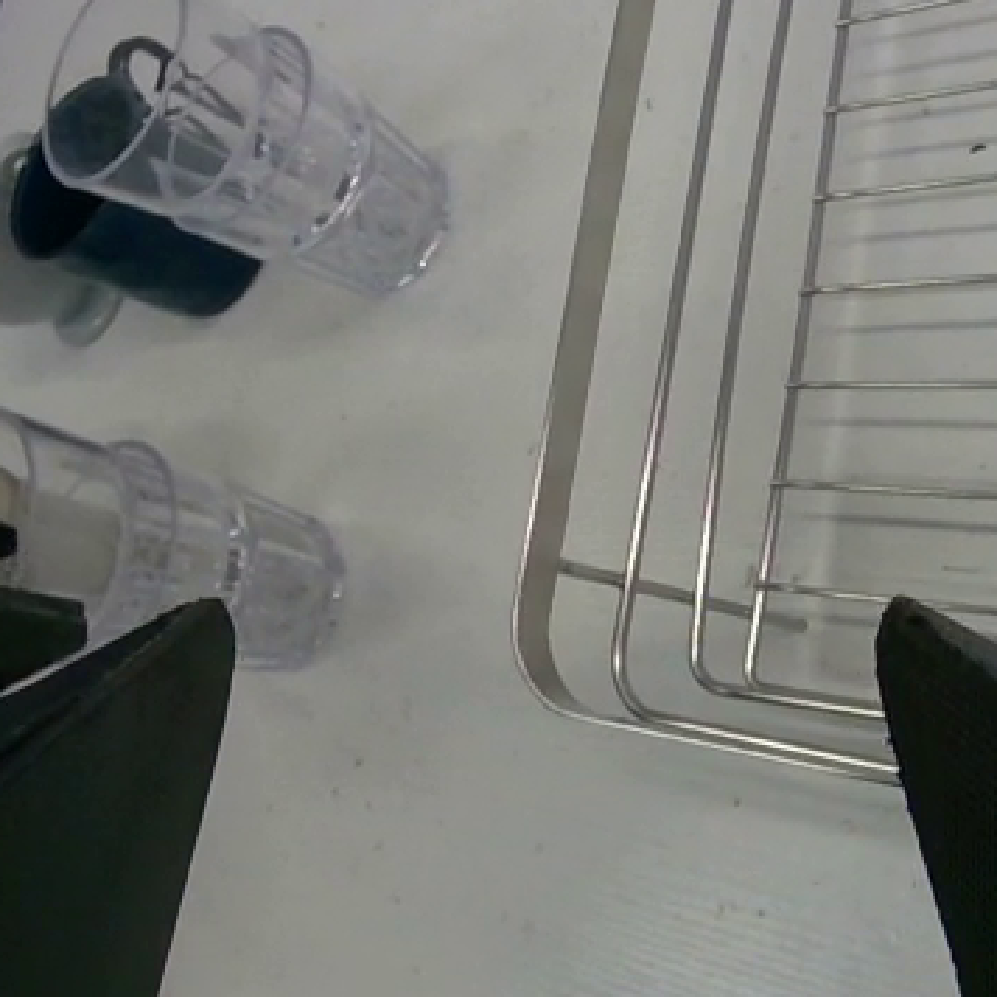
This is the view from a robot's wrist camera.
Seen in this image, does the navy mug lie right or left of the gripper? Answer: left
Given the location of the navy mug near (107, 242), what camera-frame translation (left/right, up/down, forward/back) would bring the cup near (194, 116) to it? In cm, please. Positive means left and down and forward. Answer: (+7.2, +1.9, +10.5)
